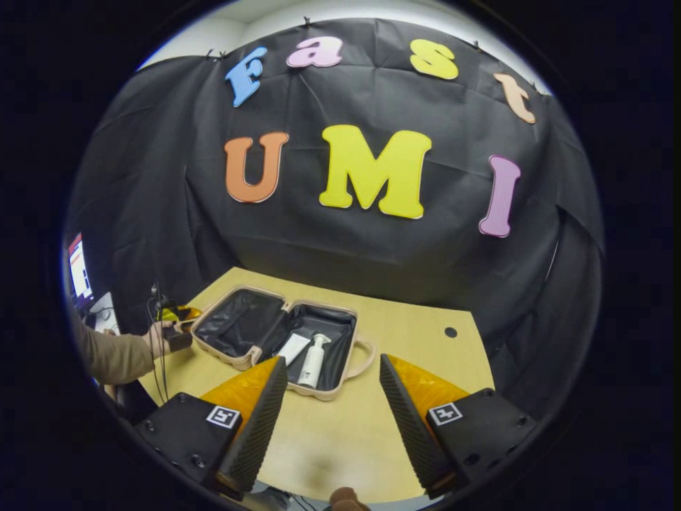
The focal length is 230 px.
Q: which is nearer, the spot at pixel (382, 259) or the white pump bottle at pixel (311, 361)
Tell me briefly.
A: the white pump bottle at pixel (311, 361)
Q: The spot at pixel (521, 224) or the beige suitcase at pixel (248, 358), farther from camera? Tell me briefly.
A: The spot at pixel (521, 224) sits farther back.
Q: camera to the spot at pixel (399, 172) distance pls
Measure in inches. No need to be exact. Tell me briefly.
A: About 28 in from the camera.
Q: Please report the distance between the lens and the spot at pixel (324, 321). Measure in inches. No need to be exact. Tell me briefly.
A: Depth: 29 in.
